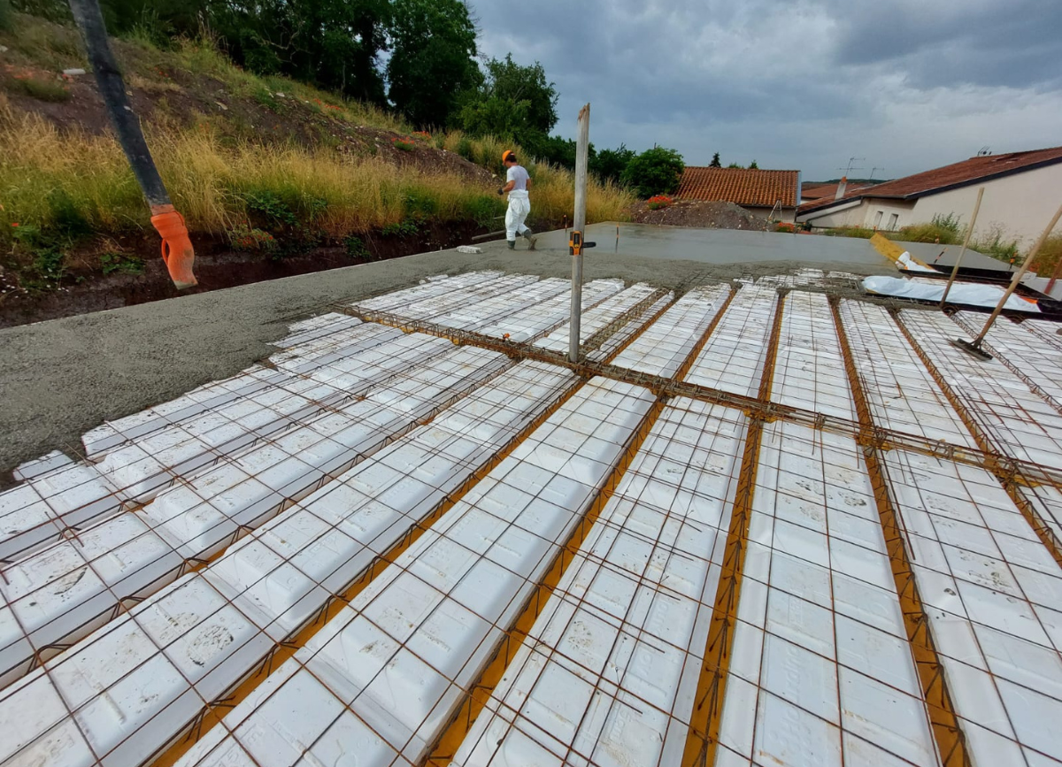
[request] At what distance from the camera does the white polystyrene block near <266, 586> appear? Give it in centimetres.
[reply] 209.6 centimetres
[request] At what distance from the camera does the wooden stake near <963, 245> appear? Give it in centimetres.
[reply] 420.6 centimetres
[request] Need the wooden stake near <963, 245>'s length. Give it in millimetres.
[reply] 1193 millimetres
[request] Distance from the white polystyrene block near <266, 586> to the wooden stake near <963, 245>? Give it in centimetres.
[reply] 578.7 centimetres
